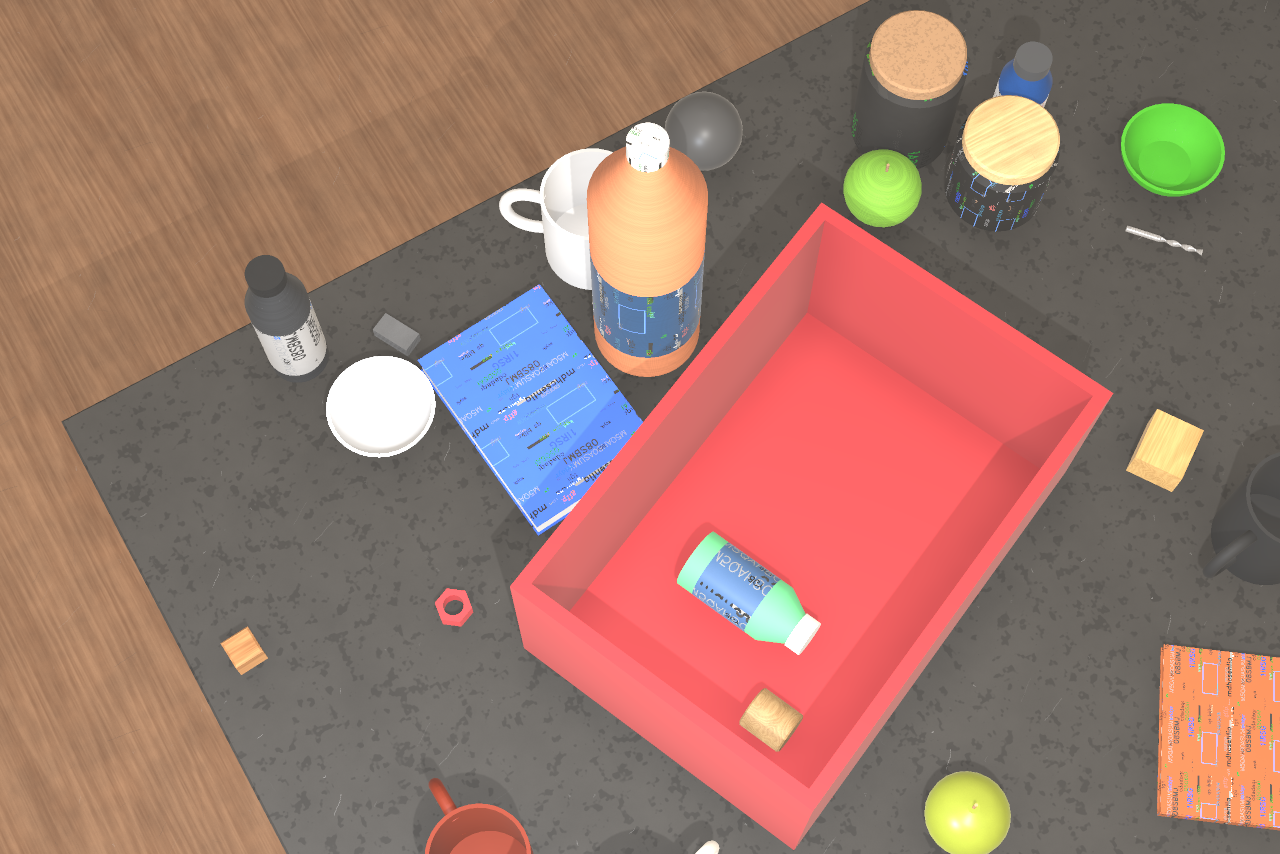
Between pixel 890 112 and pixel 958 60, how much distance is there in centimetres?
6.8

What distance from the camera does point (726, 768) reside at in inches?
53.05

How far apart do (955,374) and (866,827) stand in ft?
1.180

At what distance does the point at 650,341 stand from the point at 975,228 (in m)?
0.319

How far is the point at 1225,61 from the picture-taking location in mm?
1681

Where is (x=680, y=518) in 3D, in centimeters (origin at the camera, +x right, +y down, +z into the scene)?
(3.3, 7.4, 152.4)

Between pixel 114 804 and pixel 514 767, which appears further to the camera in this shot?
pixel 114 804

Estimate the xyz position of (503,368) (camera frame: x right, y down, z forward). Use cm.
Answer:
(-11.2, -4.8, 155.1)

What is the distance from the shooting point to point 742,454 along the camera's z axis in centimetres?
154.4

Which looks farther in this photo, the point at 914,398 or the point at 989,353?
the point at 914,398

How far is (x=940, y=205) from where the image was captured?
64.15 inches

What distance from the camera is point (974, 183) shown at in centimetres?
155.9

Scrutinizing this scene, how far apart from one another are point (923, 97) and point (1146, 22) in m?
0.296

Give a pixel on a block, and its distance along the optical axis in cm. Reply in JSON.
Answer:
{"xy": [1165, 450], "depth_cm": 151.4}

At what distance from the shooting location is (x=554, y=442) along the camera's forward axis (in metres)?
1.527

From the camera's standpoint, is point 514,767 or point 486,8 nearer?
point 514,767

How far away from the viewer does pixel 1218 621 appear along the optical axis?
149.5cm

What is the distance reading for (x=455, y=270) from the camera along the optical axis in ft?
5.275
